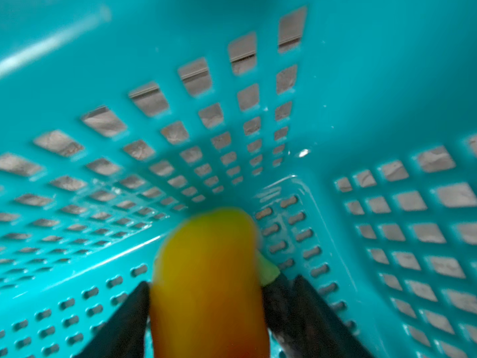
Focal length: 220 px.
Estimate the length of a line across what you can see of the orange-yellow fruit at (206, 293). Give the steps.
True size ≈ 4.0 cm
Opposite edges: (150, 299), (260, 288)
Apparent size = sqrt((260 - 150)^2 + (299 - 288)^2) = 111 px
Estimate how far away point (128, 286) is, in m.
0.125
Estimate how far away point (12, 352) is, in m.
0.126
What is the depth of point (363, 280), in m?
0.109
